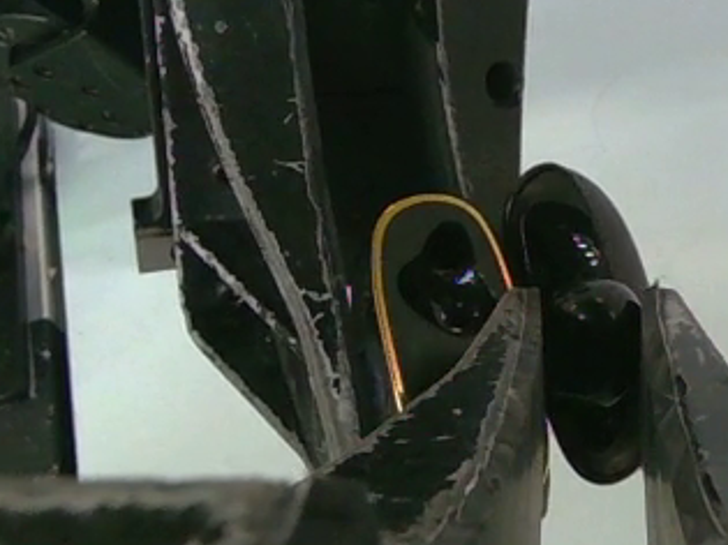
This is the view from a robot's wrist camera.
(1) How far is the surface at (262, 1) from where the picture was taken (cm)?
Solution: 17.8 centimeters.
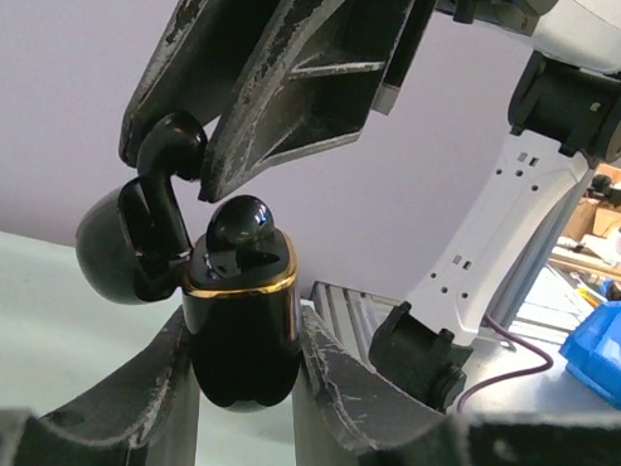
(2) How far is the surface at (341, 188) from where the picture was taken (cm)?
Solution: 79.7 centimeters.
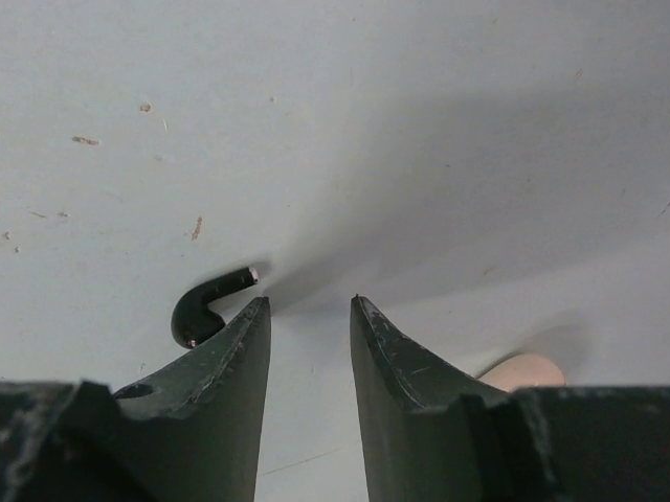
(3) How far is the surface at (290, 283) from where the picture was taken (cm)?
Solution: 15.0 centimeters.
